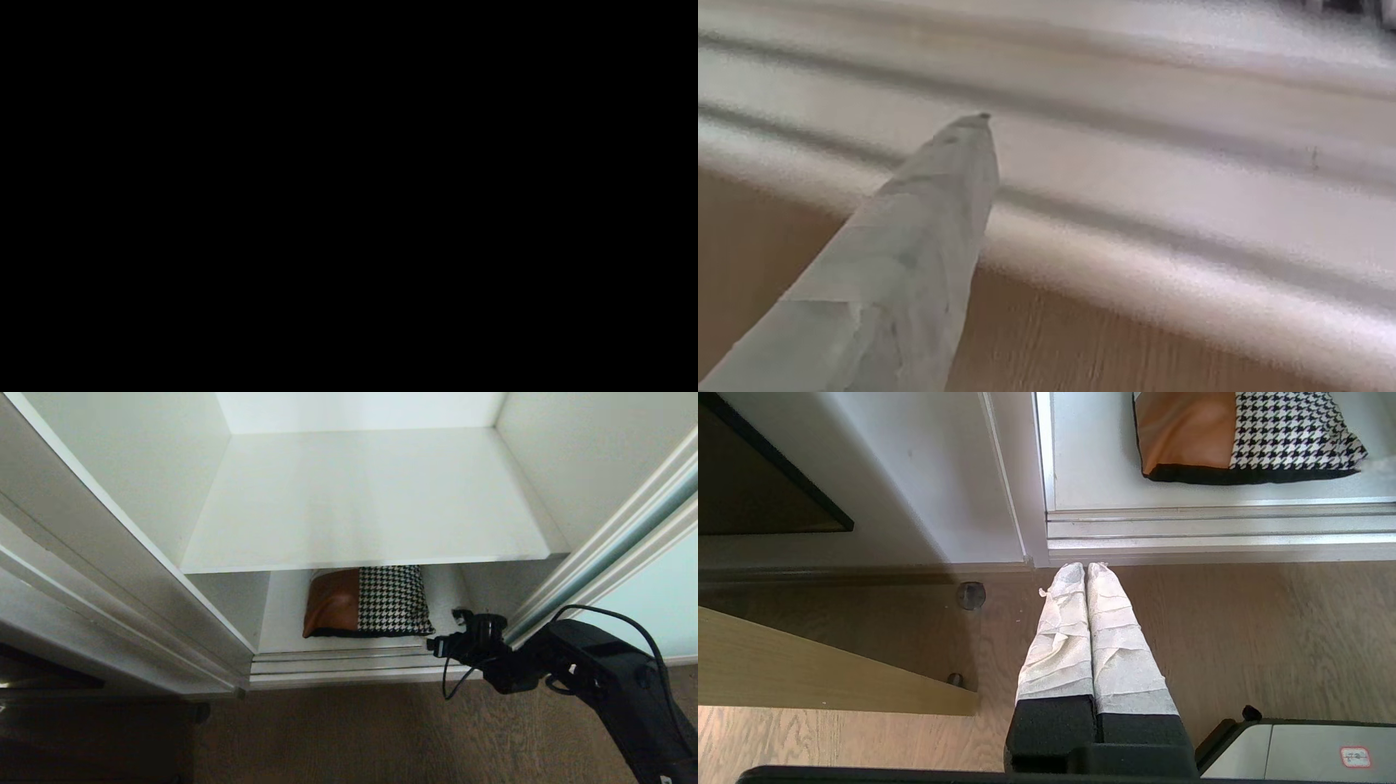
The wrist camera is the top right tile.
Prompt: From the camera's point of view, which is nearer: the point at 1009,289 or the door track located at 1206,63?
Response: the door track located at 1206,63

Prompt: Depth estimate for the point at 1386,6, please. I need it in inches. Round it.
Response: 6 in

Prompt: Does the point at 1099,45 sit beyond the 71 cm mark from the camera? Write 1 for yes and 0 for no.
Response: 0

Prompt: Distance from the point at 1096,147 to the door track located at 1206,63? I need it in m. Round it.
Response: 0.06 m

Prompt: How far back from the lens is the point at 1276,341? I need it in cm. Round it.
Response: 29 cm

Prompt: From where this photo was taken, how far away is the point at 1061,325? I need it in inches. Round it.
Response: 17 in

